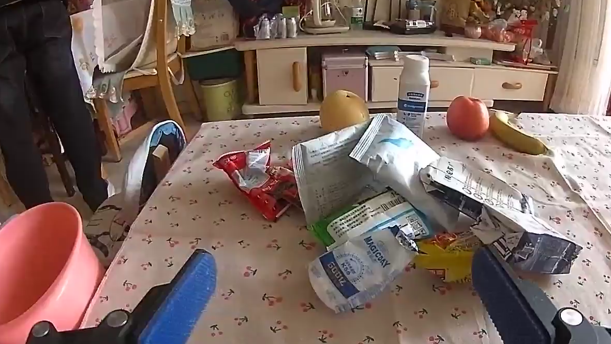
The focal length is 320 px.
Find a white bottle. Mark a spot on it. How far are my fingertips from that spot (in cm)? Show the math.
Where the fingertips would meet: pixel (342, 244), depth ~ 13.1 cm
White bottle: pixel (413, 95), depth ~ 48.2 cm
Forward = object depth - fingertip depth = 48.2 - 13.1 = 35.1 cm
Right of the fingertips ~ 11.0 cm
Down from the fingertips ~ -13.8 cm
Distance = sqrt(forward**2 + right**2 + down**2) = sqrt(35.1**2 + 11.0**2 + (-13.8)**2) = 39.3 cm
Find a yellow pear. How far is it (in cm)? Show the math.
Pixel: (344, 111)
Edges: (319, 115), (365, 102)
Size in the image = sqrt((365 - 319)**2 + (115 - 102)**2) = 48 px
True size ~ 7.6 cm
Depth = focal length * true size / size in the image = 320 * 7.6 / 48 = 50.7 cm
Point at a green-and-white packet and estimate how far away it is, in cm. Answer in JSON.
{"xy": [369, 217], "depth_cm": 31.2}
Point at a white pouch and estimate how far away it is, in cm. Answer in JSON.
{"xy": [358, 274], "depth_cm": 25.6}
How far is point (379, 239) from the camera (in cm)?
27.7
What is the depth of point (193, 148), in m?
0.502
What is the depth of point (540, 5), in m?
1.467
